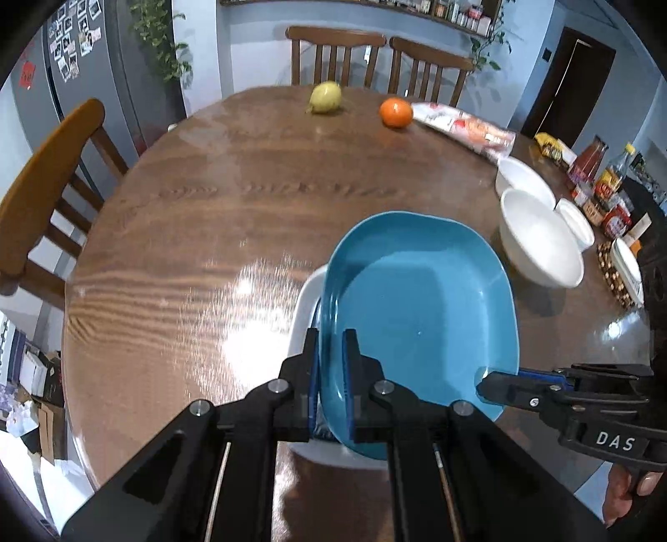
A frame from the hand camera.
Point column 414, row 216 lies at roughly one hundred fifty-one millimetres from the camera.
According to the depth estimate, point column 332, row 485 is one hundred thirty-two millimetres from the camera.
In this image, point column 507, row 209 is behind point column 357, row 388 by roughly one hundred sixty-nine millimetres.
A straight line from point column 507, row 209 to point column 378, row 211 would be one hundred fifty-eight millimetres long.
